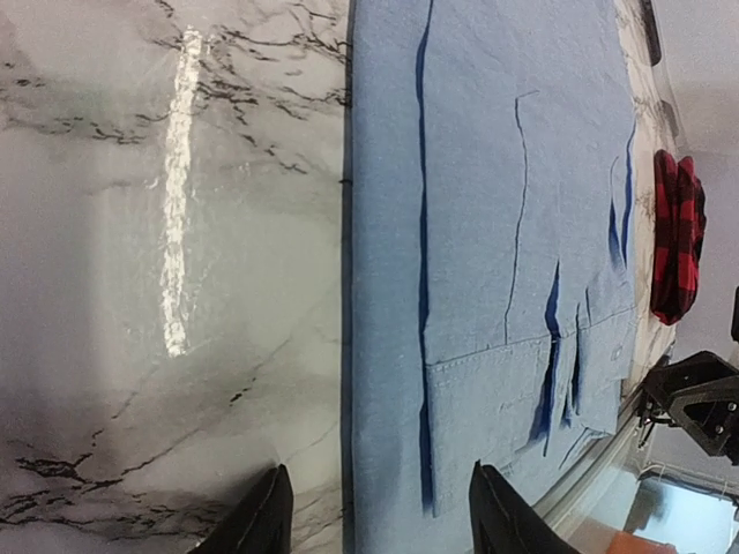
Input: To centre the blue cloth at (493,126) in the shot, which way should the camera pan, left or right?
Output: Right
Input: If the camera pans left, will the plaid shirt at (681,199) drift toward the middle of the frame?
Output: No
